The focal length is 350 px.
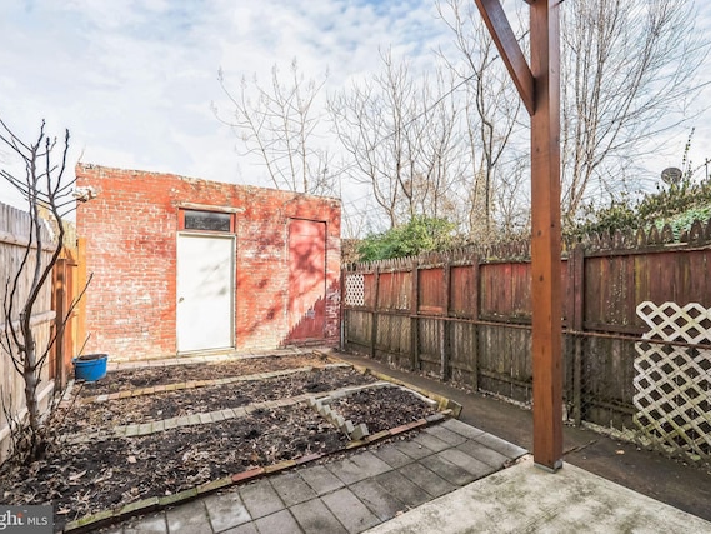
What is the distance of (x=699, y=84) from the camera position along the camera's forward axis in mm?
5663

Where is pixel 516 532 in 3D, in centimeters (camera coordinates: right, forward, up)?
(85, 180, -139)

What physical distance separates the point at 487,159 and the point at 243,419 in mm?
7743

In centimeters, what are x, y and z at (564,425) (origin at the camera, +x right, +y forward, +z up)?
(200, 326, -152)

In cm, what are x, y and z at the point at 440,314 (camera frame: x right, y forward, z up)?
(122, 493, -68)

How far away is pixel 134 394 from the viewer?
407 cm

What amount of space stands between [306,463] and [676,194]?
5.18m

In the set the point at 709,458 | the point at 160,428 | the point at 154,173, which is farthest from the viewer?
the point at 154,173

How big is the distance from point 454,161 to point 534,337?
8646mm

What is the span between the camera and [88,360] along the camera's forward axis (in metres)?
4.71

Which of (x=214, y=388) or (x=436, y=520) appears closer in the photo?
(x=436, y=520)

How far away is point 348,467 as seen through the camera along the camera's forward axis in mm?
2517

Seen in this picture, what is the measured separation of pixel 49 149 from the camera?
8.05ft

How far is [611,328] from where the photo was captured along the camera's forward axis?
302 cm

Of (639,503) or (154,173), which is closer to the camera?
(639,503)

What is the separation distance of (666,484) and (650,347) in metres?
1.00

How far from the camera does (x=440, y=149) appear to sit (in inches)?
406

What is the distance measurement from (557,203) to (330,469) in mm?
2464

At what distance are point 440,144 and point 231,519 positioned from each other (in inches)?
404

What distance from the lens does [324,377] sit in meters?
4.79

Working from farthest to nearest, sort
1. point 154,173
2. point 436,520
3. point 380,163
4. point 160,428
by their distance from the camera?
point 380,163 → point 154,173 → point 160,428 → point 436,520

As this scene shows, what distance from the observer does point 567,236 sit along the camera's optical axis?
3.96 m

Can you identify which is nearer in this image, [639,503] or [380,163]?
[639,503]
